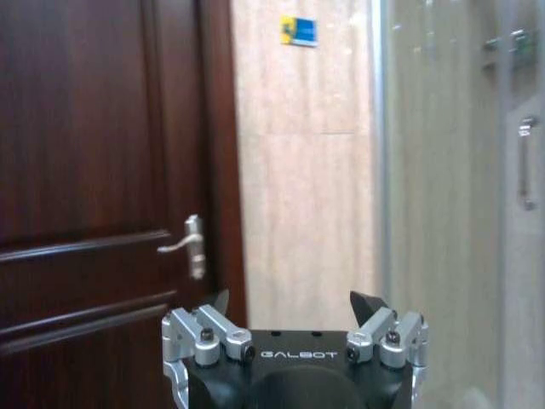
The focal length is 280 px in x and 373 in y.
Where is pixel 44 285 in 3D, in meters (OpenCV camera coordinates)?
(-0.601, 0.154, 0.707)

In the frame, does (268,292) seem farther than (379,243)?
No

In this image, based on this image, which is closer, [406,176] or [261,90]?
[261,90]

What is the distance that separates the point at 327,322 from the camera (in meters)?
0.926

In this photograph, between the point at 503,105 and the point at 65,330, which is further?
the point at 65,330

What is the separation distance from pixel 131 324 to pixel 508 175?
40.25 inches

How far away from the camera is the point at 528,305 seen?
0.644m

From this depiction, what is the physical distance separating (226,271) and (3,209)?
1.814 feet

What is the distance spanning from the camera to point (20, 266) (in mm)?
686

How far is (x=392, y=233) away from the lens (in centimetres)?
98.8

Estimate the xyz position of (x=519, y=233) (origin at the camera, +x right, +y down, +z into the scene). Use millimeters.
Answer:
(564, 47, 644)

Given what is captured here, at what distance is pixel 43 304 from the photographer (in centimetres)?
70.8

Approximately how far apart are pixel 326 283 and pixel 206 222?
41.8 centimetres

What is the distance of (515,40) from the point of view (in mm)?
646

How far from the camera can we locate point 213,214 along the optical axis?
2.673ft

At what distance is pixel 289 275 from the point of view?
87.3 centimetres

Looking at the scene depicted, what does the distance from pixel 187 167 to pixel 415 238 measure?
81.0cm

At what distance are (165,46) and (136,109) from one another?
0.161m

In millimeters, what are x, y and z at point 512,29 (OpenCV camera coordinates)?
(544, -308, 645)

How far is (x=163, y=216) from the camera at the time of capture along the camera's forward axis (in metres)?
0.817

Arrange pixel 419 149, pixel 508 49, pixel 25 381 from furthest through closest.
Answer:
pixel 419 149, pixel 25 381, pixel 508 49

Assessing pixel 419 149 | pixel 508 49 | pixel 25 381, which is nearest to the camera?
pixel 508 49

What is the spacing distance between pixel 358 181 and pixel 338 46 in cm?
34.7
